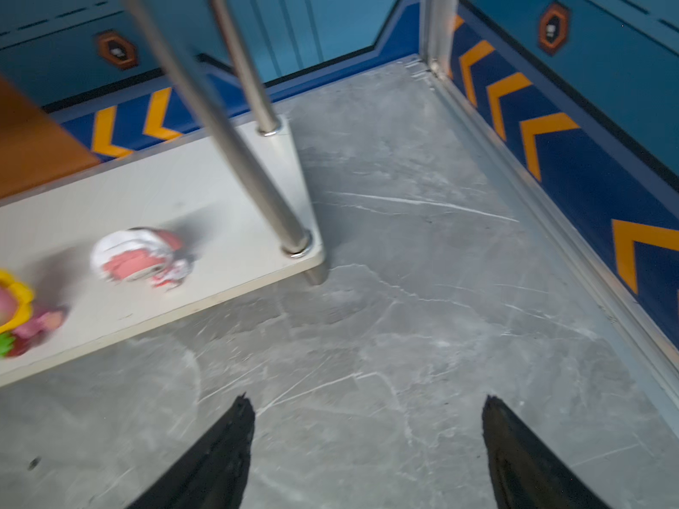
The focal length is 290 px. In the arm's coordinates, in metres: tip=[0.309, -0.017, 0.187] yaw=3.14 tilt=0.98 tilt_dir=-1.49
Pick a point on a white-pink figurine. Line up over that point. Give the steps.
White-pink figurine: at (142, 260)
Where the gripper would land: (391, 417)
Error right in the image ≈ -0.175 m
Error up in the image ≈ 0.098 m
Image right, in the arm's axes = (cos(yaw), sin(yaw)) = (cos(3.14), sin(3.14)) = (-1.000, 0.002)
Image up, in the arm's axes = (-sin(yaw), cos(yaw)) = (-0.002, -1.000)
Move = error right × image right + error up × image up = -0.175 × (-1.000, 0.002) + 0.098 × (-0.002, -1.000) = (0.175, -0.098) m
New position = tip + move = (0.309, -0.017) + (0.175, -0.098) = (0.484, -0.115) m
Length of the move = √(0.175² + (-0.098)²) = 0.201 m
Lined up to begin with (within 0.02 m)? 0.201 ≥ 0.02, so no
